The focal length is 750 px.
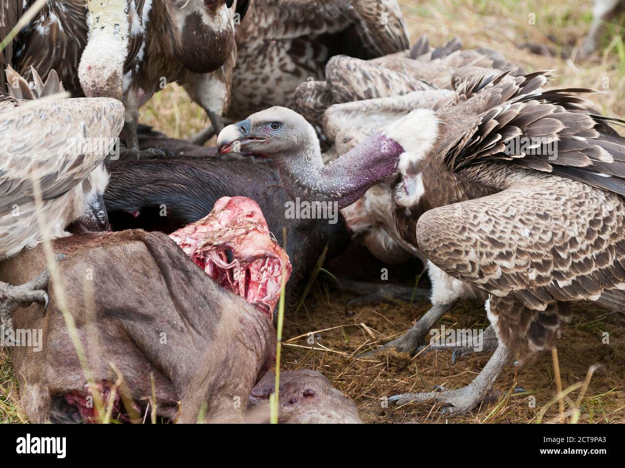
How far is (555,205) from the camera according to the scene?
329 cm

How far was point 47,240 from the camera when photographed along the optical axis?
108 inches

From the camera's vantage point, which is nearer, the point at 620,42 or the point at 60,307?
the point at 60,307

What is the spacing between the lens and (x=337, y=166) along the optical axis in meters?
3.82

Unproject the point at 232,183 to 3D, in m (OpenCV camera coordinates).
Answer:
(-0.45, -0.28, 4.16)

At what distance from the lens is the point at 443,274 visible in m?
4.18

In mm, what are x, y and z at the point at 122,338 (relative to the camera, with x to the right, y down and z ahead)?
(-695, 384, 2729)

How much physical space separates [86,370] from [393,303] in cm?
262

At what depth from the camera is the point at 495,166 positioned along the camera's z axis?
3.63 m

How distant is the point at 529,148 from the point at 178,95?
4369 millimetres

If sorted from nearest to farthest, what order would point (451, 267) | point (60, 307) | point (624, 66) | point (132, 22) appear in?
point (60, 307) → point (451, 267) → point (132, 22) → point (624, 66)

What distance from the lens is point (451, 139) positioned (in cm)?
374

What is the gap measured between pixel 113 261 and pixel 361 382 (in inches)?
61.4

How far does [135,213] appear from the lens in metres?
3.79

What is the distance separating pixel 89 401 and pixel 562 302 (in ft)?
7.04

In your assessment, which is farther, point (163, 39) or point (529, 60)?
point (529, 60)

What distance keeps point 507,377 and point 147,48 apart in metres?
2.83

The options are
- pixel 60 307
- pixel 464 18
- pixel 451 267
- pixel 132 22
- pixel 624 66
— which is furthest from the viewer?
pixel 464 18

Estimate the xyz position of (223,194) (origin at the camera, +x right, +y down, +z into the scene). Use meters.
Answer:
(-0.48, -0.21, 4.05)

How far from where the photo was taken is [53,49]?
4216mm

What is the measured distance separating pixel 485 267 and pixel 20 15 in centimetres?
286

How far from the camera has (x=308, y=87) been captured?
537 cm
